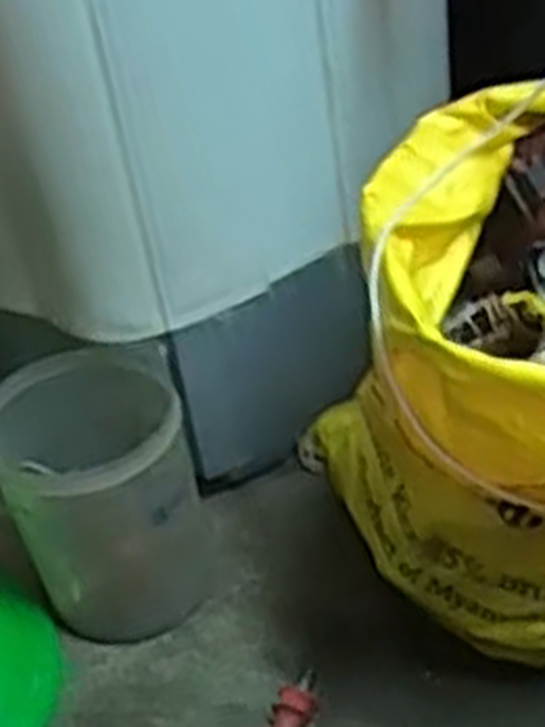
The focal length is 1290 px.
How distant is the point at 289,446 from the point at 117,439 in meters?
0.19

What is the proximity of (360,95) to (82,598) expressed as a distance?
46.1cm

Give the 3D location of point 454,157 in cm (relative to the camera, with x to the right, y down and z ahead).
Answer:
(10.5, -11.8, 74.4)

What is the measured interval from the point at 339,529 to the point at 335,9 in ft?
1.31

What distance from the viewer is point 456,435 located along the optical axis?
679 millimetres

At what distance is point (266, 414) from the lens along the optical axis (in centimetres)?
103.5

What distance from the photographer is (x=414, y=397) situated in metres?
0.68

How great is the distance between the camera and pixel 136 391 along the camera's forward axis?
930 mm

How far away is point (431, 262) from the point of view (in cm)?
76.7

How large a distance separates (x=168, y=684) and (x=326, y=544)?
163 mm

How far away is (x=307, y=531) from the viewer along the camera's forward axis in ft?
3.32

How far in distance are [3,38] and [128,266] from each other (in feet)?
0.77

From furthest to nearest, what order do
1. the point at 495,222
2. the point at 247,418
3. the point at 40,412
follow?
the point at 247,418, the point at 40,412, the point at 495,222

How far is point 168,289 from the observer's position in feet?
3.69

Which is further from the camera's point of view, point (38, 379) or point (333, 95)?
point (333, 95)

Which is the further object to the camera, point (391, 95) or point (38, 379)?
point (391, 95)

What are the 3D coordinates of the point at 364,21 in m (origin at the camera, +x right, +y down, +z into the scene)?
(0.073, -0.264, 1.020)

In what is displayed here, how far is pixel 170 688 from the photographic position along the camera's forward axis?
36.59 inches

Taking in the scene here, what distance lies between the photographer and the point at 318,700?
0.89m

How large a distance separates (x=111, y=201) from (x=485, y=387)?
0.52 metres

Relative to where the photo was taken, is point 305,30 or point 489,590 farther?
point 305,30

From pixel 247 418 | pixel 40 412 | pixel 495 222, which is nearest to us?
pixel 495 222

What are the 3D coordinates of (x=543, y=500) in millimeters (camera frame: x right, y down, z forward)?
(154, 77, 717)
